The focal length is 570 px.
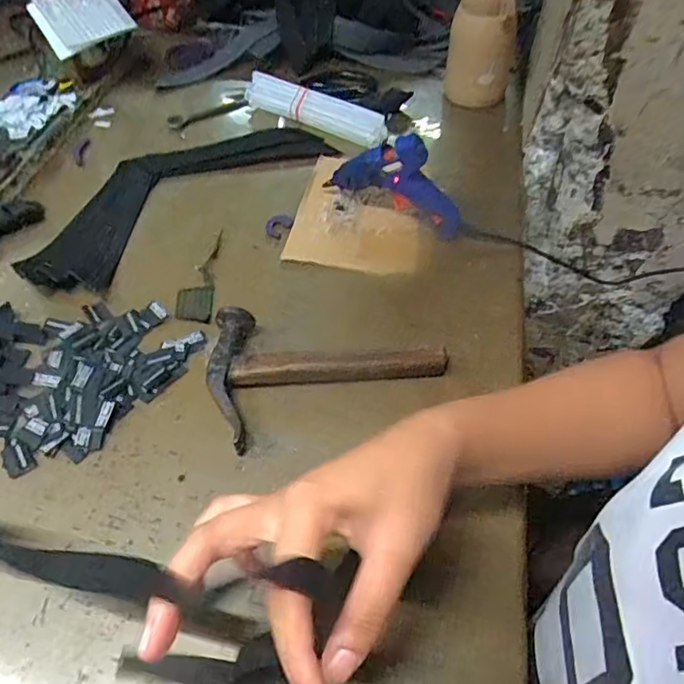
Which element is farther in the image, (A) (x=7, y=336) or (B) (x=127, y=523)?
(A) (x=7, y=336)

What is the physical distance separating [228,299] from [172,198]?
0.154 metres

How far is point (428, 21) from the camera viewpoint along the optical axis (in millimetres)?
883

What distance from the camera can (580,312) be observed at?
701 millimetres

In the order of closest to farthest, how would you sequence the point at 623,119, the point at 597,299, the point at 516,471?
1. the point at 516,471
2. the point at 623,119
3. the point at 597,299

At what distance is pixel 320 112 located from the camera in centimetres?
68.3

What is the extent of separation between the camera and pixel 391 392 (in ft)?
1.491

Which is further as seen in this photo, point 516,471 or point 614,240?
point 614,240

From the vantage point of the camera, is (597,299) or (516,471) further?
(597,299)

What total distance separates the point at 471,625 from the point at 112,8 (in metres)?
0.777

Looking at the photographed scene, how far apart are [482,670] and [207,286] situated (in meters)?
0.375

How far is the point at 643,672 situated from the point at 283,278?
0.406m

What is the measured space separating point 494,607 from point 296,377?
0.214 metres

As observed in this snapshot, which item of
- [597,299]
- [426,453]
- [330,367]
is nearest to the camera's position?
[426,453]

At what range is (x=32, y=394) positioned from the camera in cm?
45.1

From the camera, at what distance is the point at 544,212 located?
668mm

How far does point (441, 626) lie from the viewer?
346 mm

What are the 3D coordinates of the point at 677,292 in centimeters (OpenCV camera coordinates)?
(38.8, -5.8, 66.0)

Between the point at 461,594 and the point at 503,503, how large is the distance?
69 millimetres

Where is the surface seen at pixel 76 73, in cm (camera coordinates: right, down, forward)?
(-34.7, -35.0, 74.3)

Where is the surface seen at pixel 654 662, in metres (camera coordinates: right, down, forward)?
(0.123, 0.127, 0.225)

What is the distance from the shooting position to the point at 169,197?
0.602m

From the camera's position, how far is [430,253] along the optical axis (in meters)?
0.559
